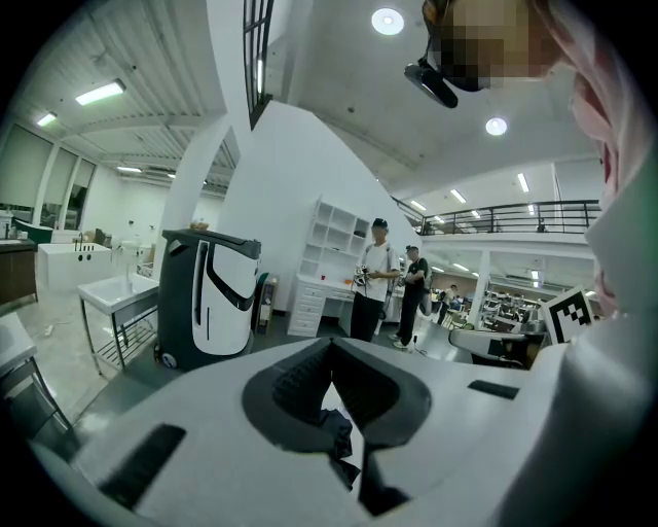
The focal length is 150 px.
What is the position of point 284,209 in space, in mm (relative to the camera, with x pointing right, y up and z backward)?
(-668, 810, -2246)

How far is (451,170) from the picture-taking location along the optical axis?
4.441 metres

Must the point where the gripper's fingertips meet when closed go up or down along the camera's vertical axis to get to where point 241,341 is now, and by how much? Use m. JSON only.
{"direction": "down", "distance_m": 0.552}

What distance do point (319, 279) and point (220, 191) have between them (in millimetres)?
3819

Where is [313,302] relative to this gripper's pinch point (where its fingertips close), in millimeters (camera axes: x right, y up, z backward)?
(-203, -453, -1838)

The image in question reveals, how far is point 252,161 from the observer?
202.5 centimetres

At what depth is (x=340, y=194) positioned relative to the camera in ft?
8.183

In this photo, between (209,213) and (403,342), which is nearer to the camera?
(403,342)

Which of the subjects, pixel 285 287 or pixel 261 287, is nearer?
pixel 261 287

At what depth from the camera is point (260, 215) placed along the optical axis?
7.062 ft

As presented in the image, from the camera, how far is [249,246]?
1.036 meters

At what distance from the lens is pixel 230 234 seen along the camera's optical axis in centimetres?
205.1

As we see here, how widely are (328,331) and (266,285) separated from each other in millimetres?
1228

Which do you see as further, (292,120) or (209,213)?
(209,213)

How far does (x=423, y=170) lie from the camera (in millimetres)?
5441

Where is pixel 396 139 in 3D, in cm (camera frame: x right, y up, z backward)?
(248.3, 450.2, -452.9)

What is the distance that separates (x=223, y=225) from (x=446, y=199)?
8.226 metres

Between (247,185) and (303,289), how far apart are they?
1.763 meters

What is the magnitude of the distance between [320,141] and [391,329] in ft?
12.634

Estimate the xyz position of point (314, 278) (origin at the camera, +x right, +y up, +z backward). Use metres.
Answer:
(-0.208, -0.232, -2.260)

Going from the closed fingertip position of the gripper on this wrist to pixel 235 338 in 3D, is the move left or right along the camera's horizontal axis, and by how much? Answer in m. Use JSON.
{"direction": "left", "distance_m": 0.686}

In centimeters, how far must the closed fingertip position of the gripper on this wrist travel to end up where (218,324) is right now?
112.7

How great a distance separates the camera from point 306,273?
2.298 m

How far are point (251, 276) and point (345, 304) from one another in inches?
75.34

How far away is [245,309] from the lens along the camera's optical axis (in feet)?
3.382

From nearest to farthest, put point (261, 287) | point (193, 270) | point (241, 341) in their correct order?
point (193, 270)
point (241, 341)
point (261, 287)

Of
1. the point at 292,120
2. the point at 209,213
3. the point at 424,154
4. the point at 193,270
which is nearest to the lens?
the point at 193,270
